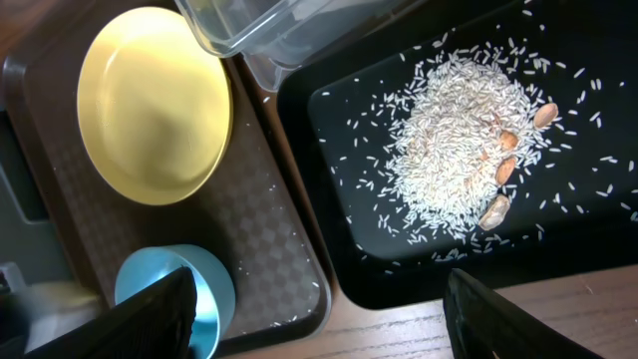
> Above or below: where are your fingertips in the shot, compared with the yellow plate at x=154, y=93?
Below.
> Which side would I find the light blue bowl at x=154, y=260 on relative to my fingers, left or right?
Left.
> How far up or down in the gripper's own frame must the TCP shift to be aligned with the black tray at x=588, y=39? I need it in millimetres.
Up: 67 mm.
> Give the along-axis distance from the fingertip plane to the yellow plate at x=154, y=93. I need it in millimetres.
255 mm.
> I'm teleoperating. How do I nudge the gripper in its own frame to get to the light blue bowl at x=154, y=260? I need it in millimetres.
Left: 158 mm, down: 131 mm, forward: 178 mm.
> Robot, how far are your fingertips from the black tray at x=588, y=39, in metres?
0.244 m.
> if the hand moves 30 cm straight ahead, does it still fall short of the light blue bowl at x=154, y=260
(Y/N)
N.
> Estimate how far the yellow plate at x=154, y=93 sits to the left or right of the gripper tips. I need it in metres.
Left: 0.164 m.
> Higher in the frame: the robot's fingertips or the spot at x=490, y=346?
The robot's fingertips.
